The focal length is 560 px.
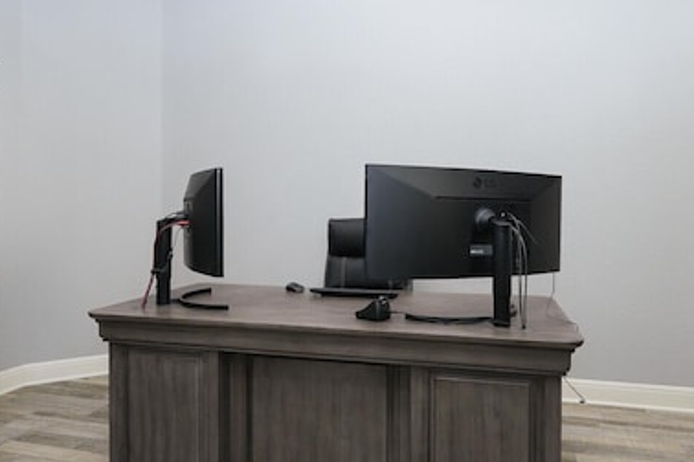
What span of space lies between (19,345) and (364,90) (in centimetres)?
280

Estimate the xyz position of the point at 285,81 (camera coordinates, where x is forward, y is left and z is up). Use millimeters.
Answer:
(3875, 422, 1040)

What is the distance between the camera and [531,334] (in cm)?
173

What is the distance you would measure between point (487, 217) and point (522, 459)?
2.49 ft

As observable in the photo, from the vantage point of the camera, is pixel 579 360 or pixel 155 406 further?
pixel 579 360

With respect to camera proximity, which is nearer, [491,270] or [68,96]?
[491,270]

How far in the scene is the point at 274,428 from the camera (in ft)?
6.78

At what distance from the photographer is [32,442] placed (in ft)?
9.46

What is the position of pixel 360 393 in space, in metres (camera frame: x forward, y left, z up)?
(1.98, -0.05, -0.56)

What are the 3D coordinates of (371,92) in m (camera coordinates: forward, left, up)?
(3.69, -0.17, 0.92)

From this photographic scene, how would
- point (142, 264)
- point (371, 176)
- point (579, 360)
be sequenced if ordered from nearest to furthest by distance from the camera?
point (371, 176) → point (579, 360) → point (142, 264)

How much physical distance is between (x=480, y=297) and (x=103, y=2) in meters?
3.33

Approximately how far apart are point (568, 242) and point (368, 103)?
1542 mm

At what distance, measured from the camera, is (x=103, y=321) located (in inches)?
82.4

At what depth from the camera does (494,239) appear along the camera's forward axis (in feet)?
6.11

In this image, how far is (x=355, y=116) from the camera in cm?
374

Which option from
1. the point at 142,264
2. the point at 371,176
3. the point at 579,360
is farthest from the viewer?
the point at 142,264

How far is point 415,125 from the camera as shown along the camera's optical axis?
361 centimetres

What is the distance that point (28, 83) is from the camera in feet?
12.2

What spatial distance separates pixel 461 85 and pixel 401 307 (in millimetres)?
1860

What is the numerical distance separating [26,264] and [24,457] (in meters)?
1.43

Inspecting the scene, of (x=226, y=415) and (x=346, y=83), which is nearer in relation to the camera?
(x=226, y=415)

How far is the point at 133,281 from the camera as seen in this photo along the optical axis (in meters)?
4.11
